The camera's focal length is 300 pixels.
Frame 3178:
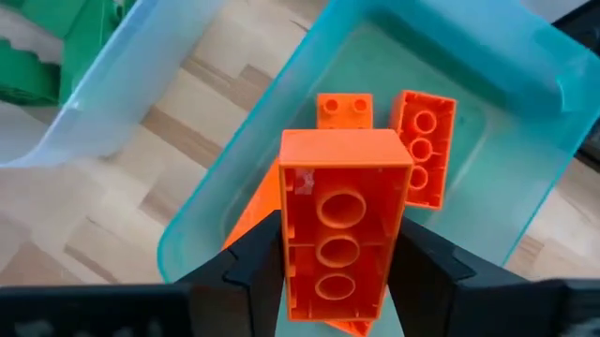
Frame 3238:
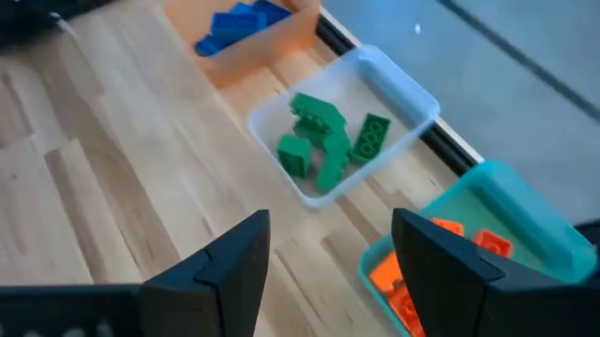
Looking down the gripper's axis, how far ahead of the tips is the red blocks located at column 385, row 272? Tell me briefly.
145 mm.
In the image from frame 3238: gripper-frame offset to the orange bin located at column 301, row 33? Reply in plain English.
To get to the orange bin located at column 301, row 33: 16 mm left, 86 mm up and 371 mm forward.
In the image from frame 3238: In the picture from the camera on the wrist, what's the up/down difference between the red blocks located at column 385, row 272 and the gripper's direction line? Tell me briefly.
143 mm down in the wrist view.
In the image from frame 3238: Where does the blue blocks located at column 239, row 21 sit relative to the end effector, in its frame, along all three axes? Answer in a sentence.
Head 99 mm left, 100 mm up and 353 mm forward.
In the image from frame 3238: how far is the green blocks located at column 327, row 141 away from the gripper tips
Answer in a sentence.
The green blocks located at column 327, row 141 are 241 mm away.
